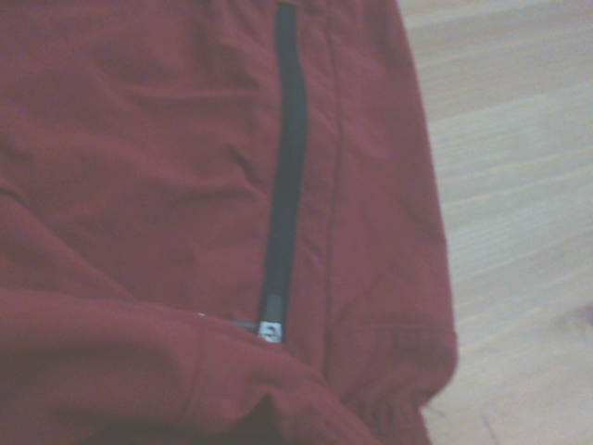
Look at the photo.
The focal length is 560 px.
**Question:** What distance separates pixel [359, 146] from the red fabric at [140, 185]?
Options: 6.2 in | 3.3 in | 11.6 in | 21.8 in
**Answer:** 3.3 in

**Question:** Depth of pixel [309, 91] from the viewer?
Options: 17.6 in | 35.4 in | 8.7 in | 4.3 in
**Answer:** 8.7 in

**Question:** Give me the depth of the red fabric at [140, 185].
Options: 3.9 in | 26.9 in | 7.5 in | 14.2 in
**Answer:** 7.5 in

**Question:** Which has the larger depth value, pixel [441, 75] or pixel [105, 74]?
Options: pixel [105, 74] | pixel [441, 75]
**Answer:** pixel [441, 75]

**Question:** What's the z-distance of pixel [473, 373] from the camera?
Options: 7.9 in | 14.9 in
**Answer:** 7.9 in

